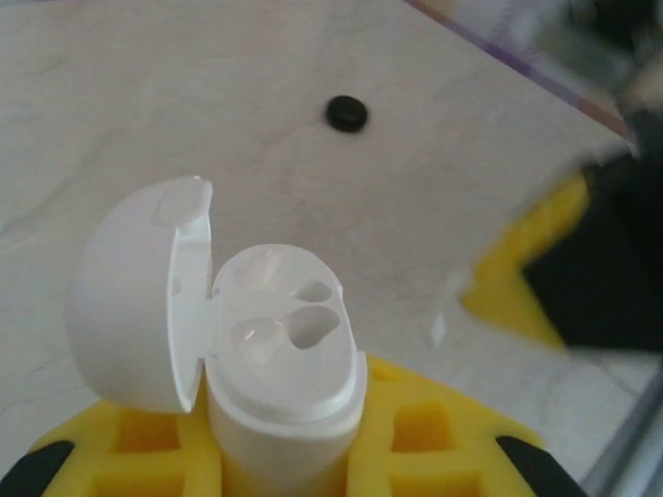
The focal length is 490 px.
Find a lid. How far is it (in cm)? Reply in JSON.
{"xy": [138, 314], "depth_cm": 5.7}
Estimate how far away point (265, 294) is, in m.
0.08
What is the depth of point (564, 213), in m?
0.17
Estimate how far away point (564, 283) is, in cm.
15.6
